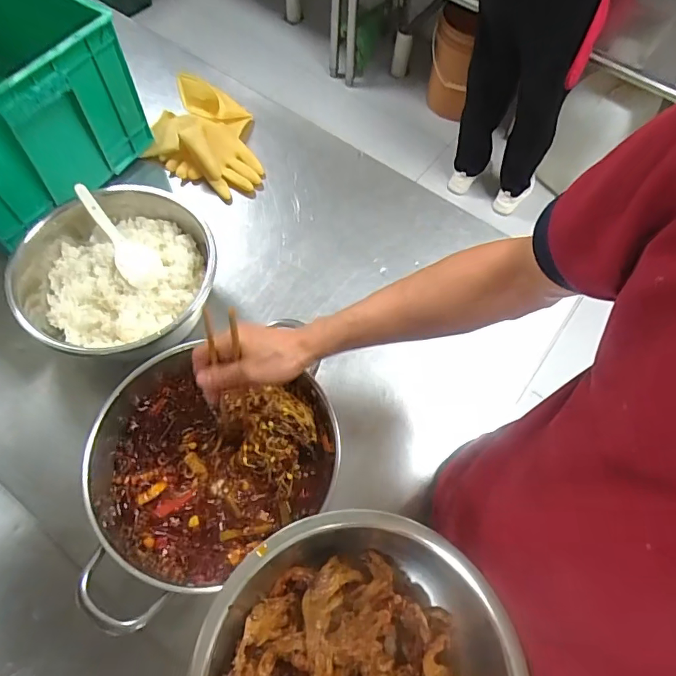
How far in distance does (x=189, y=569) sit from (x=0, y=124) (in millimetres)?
649

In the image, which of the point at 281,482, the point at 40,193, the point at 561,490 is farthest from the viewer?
the point at 40,193

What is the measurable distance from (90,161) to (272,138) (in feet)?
1.095

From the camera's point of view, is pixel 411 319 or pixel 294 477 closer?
pixel 411 319

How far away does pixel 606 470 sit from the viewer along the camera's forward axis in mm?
299

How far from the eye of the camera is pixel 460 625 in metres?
0.404

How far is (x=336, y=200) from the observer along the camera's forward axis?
86.9 cm

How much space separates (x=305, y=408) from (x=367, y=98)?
2246 mm

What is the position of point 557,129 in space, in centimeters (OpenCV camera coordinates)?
(83.3, -78.8, 179.8)

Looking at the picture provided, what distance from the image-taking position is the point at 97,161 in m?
0.809

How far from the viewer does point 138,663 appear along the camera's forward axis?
1.778ft

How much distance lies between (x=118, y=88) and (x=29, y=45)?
0.832ft

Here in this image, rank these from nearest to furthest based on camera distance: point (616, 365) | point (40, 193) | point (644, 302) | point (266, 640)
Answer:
point (644, 302), point (616, 365), point (266, 640), point (40, 193)

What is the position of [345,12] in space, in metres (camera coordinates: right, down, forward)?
(0.034, -1.540, 2.246)

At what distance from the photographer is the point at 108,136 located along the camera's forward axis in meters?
0.807

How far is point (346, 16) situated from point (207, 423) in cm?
233.7

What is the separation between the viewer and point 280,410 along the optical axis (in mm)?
576

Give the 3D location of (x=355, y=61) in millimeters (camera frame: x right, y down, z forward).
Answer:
(87, -1405, 2409)

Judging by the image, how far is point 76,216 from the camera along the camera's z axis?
73.9 cm

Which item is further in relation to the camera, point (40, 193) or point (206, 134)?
point (206, 134)

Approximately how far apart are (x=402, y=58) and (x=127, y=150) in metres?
2.059

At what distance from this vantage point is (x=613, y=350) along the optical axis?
11.59 inches
